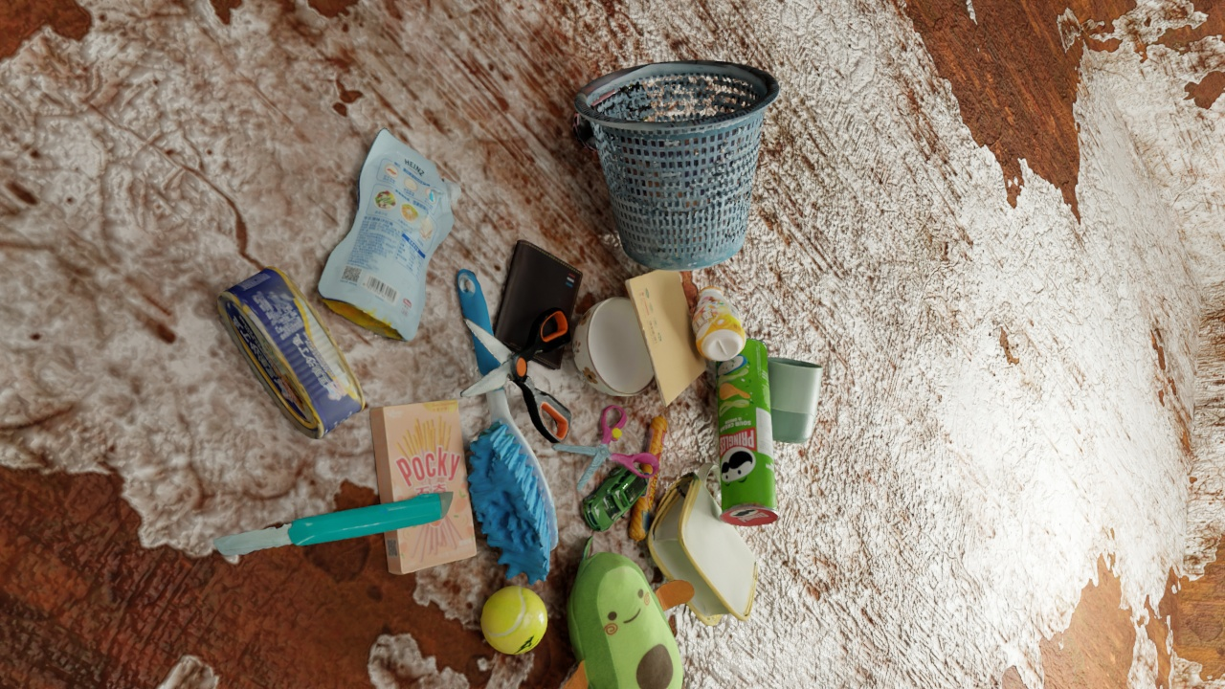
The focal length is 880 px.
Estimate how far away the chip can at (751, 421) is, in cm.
111.2
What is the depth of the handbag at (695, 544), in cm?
109.4
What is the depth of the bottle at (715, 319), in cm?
112.9
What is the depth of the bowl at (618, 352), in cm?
100.7
